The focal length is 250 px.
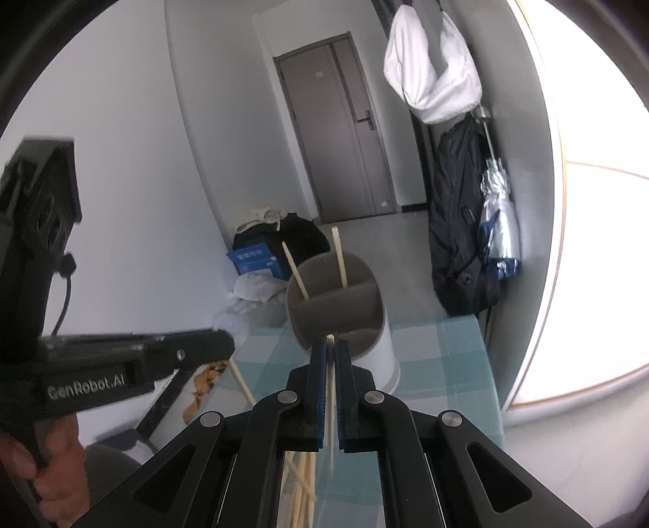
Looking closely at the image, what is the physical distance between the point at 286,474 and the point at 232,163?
5.761 feet

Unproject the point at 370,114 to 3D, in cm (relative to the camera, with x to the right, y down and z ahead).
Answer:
(37.9, -160.2, 198.6)

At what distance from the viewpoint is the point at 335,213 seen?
266.1cm

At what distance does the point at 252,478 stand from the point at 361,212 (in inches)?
105.20

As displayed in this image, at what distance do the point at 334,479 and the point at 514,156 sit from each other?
1.807 feet

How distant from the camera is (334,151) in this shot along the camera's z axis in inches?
90.36

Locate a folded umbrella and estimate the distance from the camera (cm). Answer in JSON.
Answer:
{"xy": [501, 228], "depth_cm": 36.4}

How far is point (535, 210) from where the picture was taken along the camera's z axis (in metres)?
0.29

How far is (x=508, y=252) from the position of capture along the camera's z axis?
1.179 feet

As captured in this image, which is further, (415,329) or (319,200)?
(319,200)

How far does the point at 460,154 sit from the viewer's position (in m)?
0.40

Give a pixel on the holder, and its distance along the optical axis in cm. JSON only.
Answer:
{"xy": [381, 349], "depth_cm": 26.1}

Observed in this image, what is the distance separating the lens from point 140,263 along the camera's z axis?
86.3 centimetres

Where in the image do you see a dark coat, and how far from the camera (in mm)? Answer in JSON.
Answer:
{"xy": [458, 228], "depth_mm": 454}

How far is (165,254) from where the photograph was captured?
991 mm

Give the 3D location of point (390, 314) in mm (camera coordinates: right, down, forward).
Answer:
(274, 151, 1116)

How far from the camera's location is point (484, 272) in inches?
17.58

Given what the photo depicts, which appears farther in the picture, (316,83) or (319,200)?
(319,200)

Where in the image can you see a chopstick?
[332, 406]

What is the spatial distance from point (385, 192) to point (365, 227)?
471 millimetres

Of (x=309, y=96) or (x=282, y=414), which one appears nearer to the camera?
(x=282, y=414)
